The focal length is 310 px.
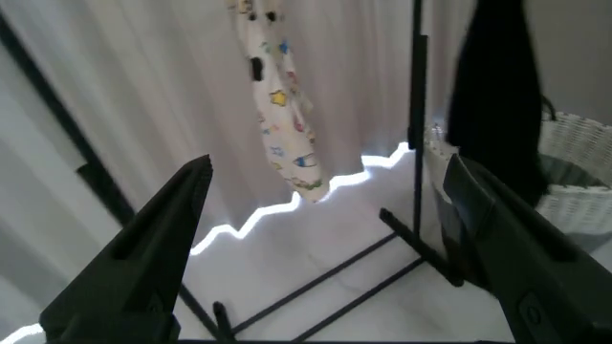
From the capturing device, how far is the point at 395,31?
4.051ft

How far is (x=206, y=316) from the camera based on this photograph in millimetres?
765

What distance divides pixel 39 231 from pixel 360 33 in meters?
1.321

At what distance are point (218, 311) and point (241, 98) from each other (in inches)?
29.32

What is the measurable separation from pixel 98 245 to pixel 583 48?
6.542 feet

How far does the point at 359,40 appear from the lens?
1.202 metres

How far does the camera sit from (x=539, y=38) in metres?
1.299

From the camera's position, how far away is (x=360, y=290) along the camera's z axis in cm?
103.5

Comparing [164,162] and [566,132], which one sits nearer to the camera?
[566,132]

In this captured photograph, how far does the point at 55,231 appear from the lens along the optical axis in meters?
1.033

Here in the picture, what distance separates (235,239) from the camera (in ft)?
4.168

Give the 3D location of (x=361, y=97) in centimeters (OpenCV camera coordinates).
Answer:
(25.6, -32.7, 134.2)

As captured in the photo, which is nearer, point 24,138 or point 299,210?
point 24,138

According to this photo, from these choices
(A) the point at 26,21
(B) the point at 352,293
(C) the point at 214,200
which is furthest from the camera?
(C) the point at 214,200

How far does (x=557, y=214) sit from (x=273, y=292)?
84.0 cm

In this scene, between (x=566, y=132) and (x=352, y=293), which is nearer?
(x=566, y=132)

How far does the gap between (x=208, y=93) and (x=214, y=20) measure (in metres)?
0.232

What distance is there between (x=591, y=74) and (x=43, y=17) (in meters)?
1.837

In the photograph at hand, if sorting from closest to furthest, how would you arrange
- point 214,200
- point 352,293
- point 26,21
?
1. point 26,21
2. point 352,293
3. point 214,200

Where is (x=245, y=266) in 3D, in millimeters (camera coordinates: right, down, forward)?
(-216, 350, 1173)

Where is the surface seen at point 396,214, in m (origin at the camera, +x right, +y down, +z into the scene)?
(0.378, 0.165, 1.251)

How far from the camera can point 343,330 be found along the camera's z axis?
0.938 m

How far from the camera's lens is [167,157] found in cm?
110.5
